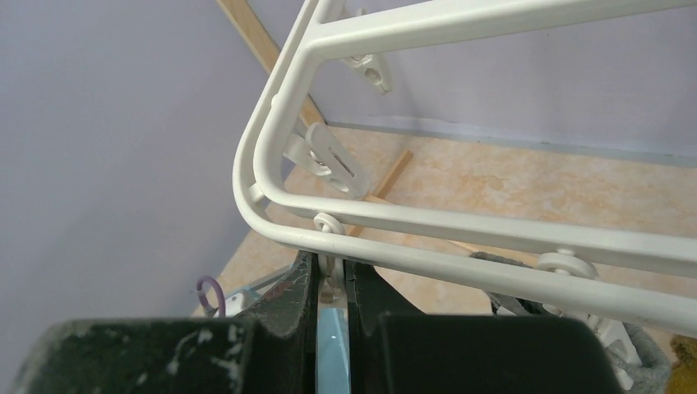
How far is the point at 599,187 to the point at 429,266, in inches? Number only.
21.2
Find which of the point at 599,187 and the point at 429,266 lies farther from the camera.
point at 599,187
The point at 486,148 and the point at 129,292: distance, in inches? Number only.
28.6
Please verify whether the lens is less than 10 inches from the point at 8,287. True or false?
false
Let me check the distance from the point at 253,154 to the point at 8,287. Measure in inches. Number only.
25.0
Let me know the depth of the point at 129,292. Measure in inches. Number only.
26.7
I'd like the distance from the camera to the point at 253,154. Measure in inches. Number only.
6.2
